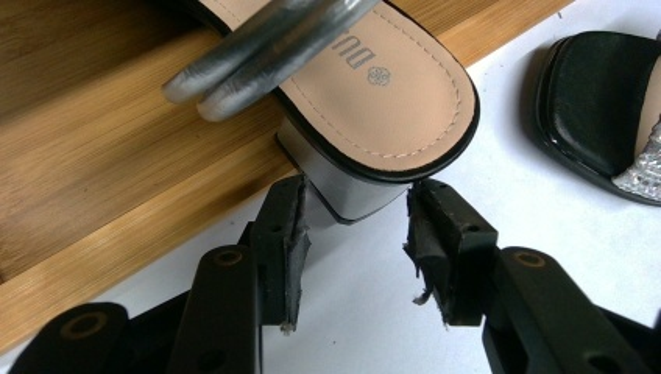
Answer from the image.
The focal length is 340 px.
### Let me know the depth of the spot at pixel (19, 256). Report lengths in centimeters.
12.3

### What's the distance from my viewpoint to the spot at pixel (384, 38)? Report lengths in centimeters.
9.4

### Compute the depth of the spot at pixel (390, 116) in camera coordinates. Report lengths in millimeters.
100

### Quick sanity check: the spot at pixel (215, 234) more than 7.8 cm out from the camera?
yes

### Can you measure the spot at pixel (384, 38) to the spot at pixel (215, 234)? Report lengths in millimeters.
99

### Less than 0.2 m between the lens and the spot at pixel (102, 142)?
yes

